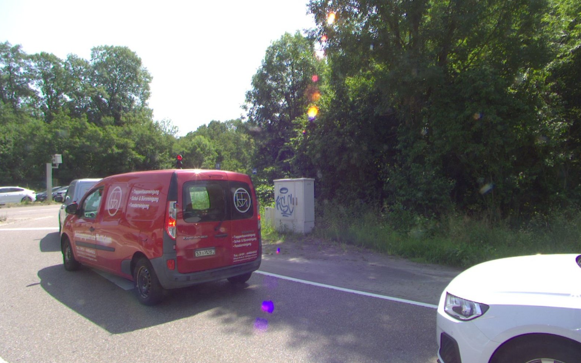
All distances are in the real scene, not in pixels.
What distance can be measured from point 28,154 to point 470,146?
57.0 m

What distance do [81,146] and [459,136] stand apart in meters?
49.8

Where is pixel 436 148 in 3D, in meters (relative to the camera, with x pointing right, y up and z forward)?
(4.44, 0.96, 11.13)

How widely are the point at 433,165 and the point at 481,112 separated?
6.35ft

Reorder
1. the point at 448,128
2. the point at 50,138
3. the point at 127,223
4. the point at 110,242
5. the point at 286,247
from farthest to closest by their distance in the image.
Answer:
1. the point at 50,138
2. the point at 448,128
3. the point at 286,247
4. the point at 110,242
5. the point at 127,223

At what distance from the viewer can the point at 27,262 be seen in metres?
7.52

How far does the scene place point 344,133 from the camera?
12.7m

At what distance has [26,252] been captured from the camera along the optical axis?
338 inches

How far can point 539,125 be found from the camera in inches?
416

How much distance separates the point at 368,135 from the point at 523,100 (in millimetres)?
4943

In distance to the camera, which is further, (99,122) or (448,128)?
(99,122)

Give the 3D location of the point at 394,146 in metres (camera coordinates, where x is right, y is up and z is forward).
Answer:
(3.94, 1.26, 13.75)

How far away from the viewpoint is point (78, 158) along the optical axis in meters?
47.9

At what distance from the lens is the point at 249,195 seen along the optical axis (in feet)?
17.9

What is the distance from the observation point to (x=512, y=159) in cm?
1274

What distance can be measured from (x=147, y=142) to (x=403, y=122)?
51406 mm

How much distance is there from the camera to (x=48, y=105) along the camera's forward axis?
68188mm

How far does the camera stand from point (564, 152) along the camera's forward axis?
11.4 m

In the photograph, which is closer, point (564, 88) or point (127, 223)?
point (127, 223)

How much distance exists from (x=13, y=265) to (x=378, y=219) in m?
9.01

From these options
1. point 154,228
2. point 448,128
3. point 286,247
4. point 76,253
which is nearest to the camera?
point 154,228

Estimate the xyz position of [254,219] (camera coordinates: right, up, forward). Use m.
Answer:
(-0.54, -0.56, 5.51)

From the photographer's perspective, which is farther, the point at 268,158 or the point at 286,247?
the point at 268,158
